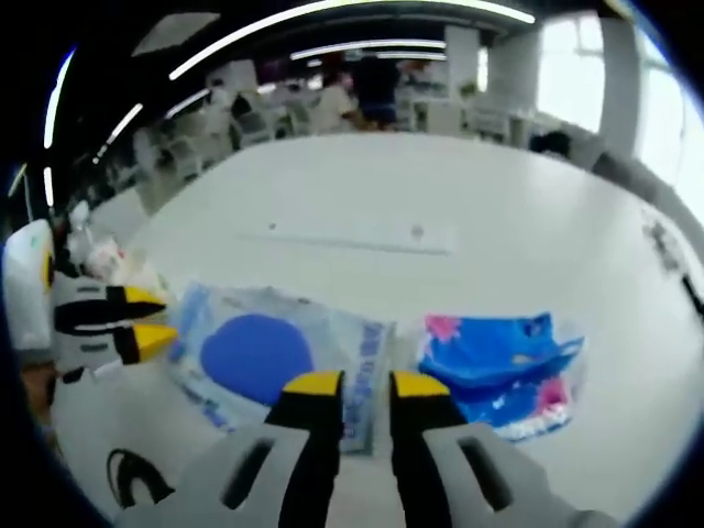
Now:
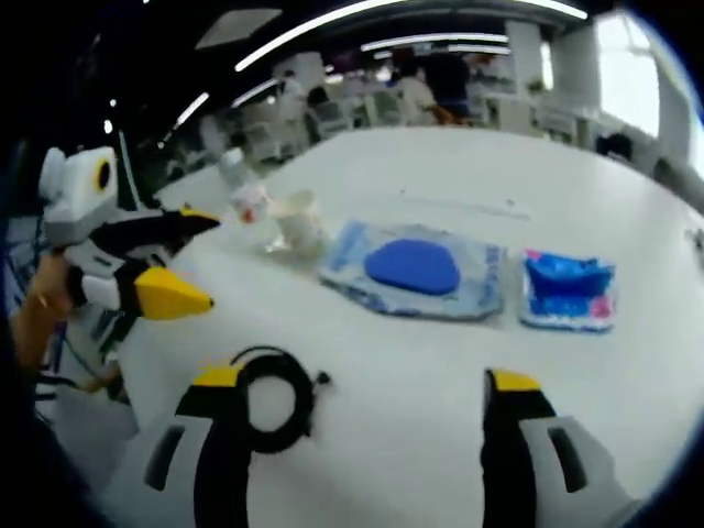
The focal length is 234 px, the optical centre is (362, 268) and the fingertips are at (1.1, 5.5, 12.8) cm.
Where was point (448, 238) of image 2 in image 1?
[307, 310]
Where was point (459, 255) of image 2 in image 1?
[319, 343]
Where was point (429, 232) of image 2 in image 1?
[282, 302]
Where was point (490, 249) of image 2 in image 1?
[368, 327]
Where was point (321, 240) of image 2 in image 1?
[168, 307]
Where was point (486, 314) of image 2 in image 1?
[350, 453]
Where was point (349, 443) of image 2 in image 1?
out of view
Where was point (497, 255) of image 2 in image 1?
[378, 340]
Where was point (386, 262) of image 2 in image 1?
[224, 354]
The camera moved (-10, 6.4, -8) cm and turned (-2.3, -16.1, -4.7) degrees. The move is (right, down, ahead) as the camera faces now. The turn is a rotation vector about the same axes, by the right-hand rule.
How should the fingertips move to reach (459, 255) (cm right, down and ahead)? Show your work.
Match in image 1: (319, 343)
Lens distortion: too large to triangulate
Depth ≈ 25.4 cm
Right of the camera ≈ 11.2 cm
Down from the camera ≈ -1.5 cm
From the fingertips = (right, down, depth) - fingertips = (11.2, -1.5, 25.4) - (1.1, 5.5, 12.8) = (10.1, -7.0, 12.6) cm
Would closing now pinch that exact spot? no
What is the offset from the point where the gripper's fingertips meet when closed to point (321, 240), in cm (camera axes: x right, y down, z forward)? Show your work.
Match in image 1: (168, 307)
Lens distortion: too large to triangulate
Depth ≈ 32.1 cm
Right of the camera = (x - centre x) * depth / focal length = (321 - 362) * 32.1 / 234 = -5.6 cm
Down from the camera = (y - centre y) * depth / focal length = (240 - 268) * 32.1 / 234 = -3.8 cm
From the fingertips = (right, down, depth) - fingertips = (-5.6, -3.8, 32.1) - (1.1, 5.5, 12.8) = (-6.7, -9.3, 19.3) cm
Would closing now pinch that exact spot? no
